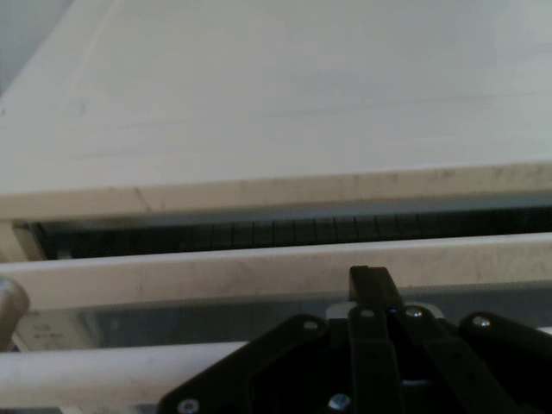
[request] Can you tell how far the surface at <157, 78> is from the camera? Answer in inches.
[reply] The range from the camera to the surface at <157, 78> is 11.5 in.
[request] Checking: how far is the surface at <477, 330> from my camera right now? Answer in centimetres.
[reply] The camera sees the surface at <477, 330> at a depth of 13.2 cm.
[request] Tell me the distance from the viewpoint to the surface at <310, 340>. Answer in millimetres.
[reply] In camera coordinates, the surface at <310, 340> has a depth of 126 mm.
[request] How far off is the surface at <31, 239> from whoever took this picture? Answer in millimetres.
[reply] The z-distance from the camera to the surface at <31, 239> is 240 mm.
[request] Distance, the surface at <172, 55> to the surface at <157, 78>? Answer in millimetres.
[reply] distance from the surface at <172, 55> to the surface at <157, 78> is roughly 28 mm
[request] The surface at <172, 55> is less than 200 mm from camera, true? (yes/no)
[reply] no
